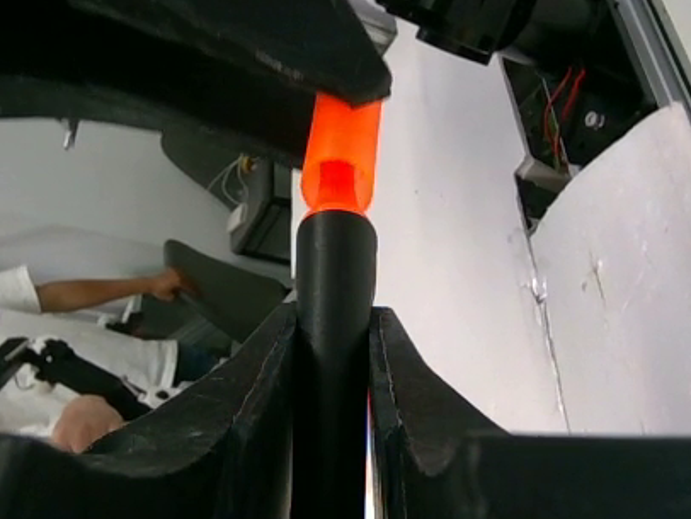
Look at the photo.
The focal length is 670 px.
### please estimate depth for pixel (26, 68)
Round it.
16 centimetres

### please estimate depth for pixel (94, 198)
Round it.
274 centimetres

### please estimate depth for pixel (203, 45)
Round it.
14 centimetres

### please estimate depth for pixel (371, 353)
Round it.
11 centimetres

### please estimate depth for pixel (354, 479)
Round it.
11 centimetres

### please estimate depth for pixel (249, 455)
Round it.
8 centimetres

